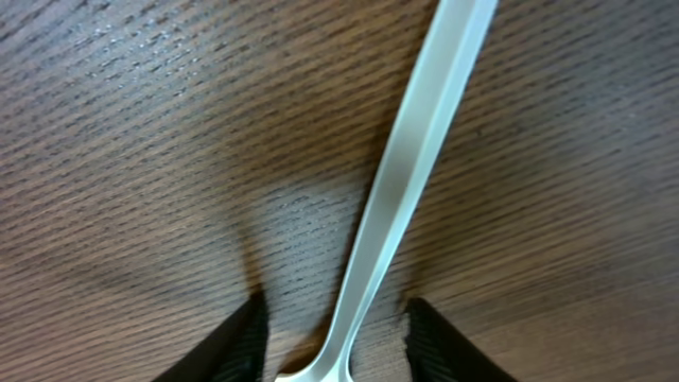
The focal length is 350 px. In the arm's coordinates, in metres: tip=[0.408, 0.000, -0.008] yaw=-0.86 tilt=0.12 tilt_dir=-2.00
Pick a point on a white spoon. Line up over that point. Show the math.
White spoon: at (463, 16)
Going straight down, the gripper lands at: (336, 307)
Gap right in the picture ~ 0.022 m
Gap up in the picture ~ 0.073 m
Picture right, in the arm's axes = (cos(yaw), sin(yaw)) = (cos(-0.86), sin(-0.86)) = (0.652, -0.758)
Picture up, in the arm's axes = (-sin(yaw), cos(yaw)) = (0.758, 0.652)
Move = gap right * picture right + gap up * picture up = 0.022 * (0.652, -0.758) + 0.073 * (0.758, 0.652) = (0.070, 0.031) m
New position = tip + move = (0.408, 0.000) + (0.070, 0.031) = (0.478, 0.031) m
Distance to move = sqrt(0.070**2 + 0.031**2) = 0.077 m
Already lined up (within 0.02 m)? 0.077 >= 0.02, so no
